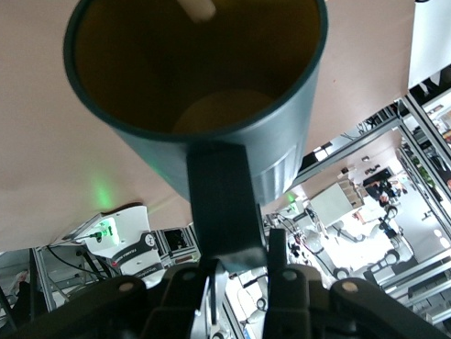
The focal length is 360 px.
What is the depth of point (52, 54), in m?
0.436
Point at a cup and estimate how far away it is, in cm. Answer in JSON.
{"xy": [208, 99], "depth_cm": 19.2}
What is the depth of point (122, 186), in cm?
90.4
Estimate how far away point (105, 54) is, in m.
0.132
